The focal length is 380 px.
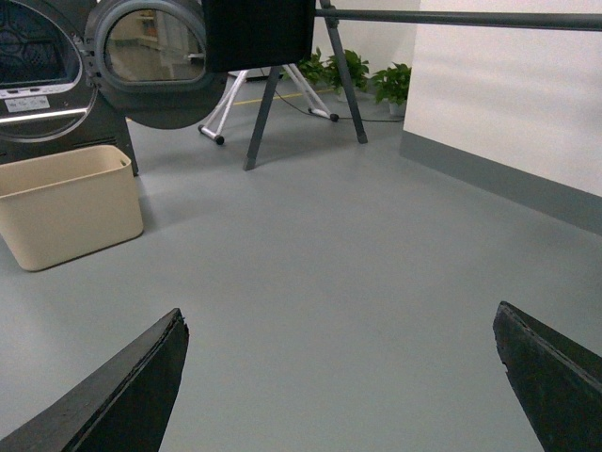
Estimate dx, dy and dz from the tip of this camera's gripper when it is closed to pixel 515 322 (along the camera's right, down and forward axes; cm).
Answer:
(4.5, 0.0, -0.9)

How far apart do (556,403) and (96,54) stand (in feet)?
4.509

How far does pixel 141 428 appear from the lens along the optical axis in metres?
0.077

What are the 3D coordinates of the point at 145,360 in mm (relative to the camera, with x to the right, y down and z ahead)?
(-33, 28, 79)

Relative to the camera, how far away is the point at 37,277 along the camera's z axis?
1.019 metres

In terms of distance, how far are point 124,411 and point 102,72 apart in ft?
4.380

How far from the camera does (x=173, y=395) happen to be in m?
0.089

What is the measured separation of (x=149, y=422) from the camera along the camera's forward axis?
8.1cm

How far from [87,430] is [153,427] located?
0.025m

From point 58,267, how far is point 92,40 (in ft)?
2.247

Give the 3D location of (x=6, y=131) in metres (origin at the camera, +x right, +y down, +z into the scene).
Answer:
(-0.942, -0.317, 1.184)

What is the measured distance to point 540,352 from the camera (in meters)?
0.082

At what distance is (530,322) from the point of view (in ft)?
0.287

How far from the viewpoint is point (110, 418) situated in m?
0.066

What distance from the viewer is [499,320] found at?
9.8 cm

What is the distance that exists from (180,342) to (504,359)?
0.084 metres

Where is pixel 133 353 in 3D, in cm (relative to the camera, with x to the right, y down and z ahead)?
(-3.7, 2.7, 8.2)

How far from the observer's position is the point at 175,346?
0.300 ft
